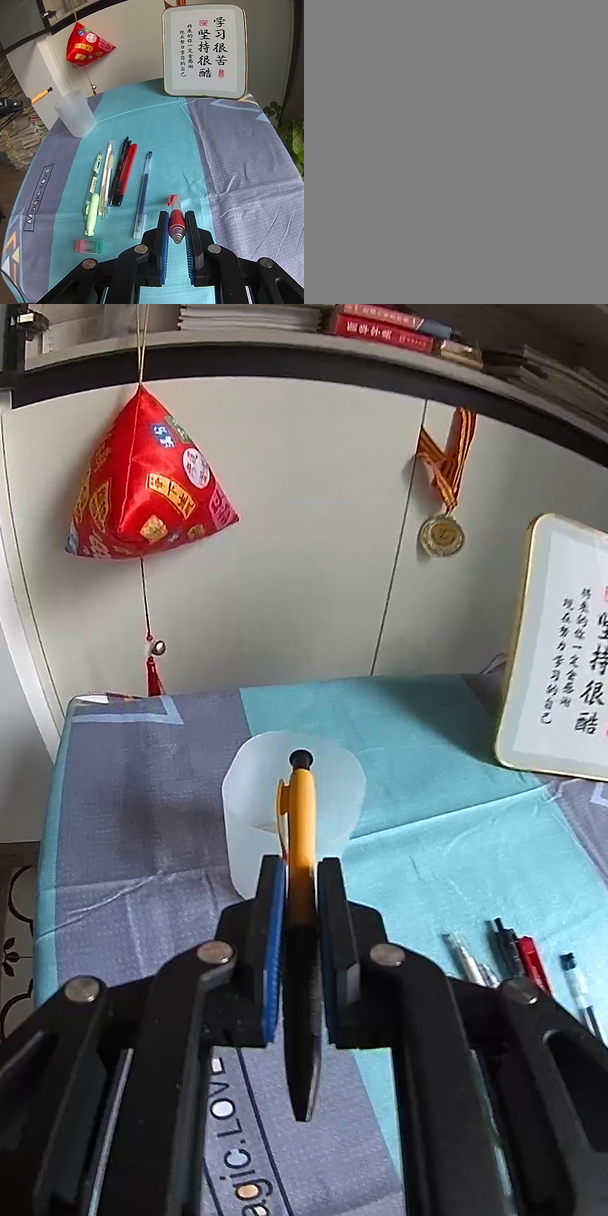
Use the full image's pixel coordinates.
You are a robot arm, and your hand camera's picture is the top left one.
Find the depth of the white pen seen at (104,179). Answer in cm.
Maybe 27 cm.
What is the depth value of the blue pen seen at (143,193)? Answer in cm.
23 cm, roughly.
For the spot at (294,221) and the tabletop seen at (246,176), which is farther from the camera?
That would be the tabletop seen at (246,176).
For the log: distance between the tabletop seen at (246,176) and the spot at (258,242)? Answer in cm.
Approximately 9 cm.
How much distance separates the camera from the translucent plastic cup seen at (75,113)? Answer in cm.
I'd estimate 35 cm.
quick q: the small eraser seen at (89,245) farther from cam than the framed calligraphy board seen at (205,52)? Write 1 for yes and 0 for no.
0
